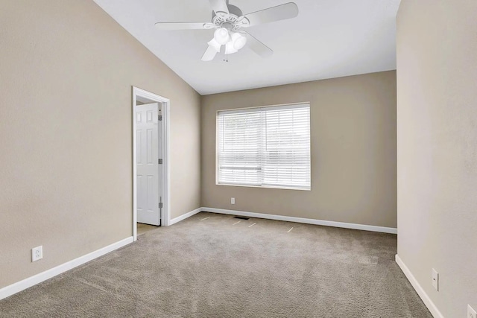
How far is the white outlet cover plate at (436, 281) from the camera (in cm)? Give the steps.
Endpoints: (435, 269), (435, 290)
Real size ≈ 15.3 cm
Apparent size = 290 - 269 = 21 px
Focal length ≈ 240 px
Distance from the camera = focal length · real size / apparent size = 240 · 15.3 / 21 = 174.9 cm
